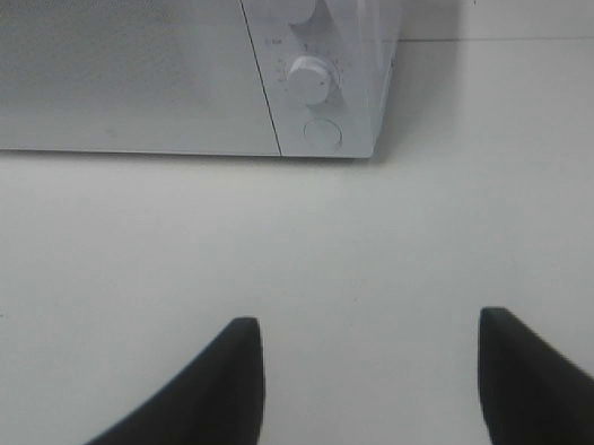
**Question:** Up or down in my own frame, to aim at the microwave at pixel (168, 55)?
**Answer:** Up.

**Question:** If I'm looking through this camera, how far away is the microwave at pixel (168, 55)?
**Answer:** 488 millimetres.

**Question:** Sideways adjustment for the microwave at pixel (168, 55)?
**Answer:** Left by 157 millimetres.

